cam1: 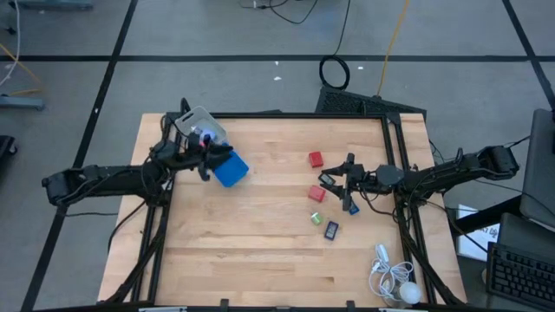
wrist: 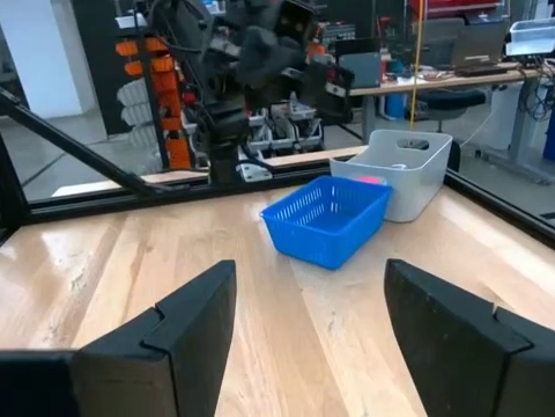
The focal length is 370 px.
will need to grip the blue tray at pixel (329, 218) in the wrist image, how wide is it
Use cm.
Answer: 17.1 cm.
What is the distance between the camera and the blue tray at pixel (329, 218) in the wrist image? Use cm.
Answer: 54.7 cm.
